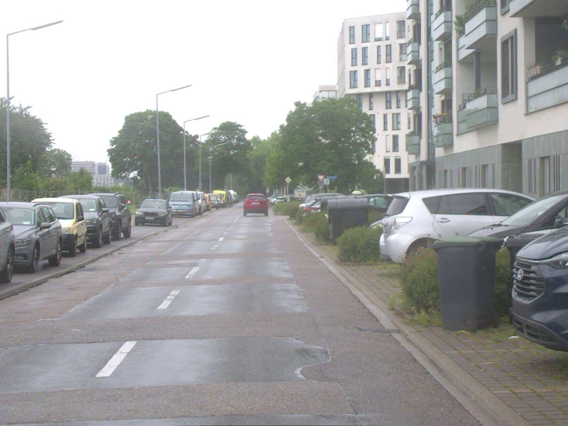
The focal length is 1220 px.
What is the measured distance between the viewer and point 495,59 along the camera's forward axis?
58.5 meters

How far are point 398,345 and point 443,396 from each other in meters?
3.38

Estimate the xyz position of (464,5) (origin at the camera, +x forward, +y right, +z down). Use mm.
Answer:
(60057, 8918, -10136)

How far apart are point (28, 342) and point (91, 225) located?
63.8 feet

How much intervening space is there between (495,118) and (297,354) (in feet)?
129

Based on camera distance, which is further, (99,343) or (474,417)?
(99,343)

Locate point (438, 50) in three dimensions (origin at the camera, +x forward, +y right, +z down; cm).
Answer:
(7123, 904, -944)

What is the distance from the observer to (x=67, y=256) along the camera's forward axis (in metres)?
28.4

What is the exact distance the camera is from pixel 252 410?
28.8 feet

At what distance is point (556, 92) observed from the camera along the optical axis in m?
41.6

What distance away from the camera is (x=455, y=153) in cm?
6393

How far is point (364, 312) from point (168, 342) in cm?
442

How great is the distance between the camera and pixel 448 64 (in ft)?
216

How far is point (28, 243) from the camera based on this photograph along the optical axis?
1001 inches

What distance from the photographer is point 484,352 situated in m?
12.3

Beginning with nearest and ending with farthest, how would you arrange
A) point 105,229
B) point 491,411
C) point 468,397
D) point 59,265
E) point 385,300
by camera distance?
point 491,411
point 468,397
point 385,300
point 59,265
point 105,229

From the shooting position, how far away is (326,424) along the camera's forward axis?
320 inches

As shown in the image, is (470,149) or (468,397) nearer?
(468,397)

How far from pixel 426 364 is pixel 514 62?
38421mm

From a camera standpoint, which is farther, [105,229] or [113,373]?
[105,229]

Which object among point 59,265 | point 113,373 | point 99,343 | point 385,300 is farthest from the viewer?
point 59,265

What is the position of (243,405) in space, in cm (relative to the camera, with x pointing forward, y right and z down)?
(887, -30, 139)

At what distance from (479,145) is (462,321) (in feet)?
143
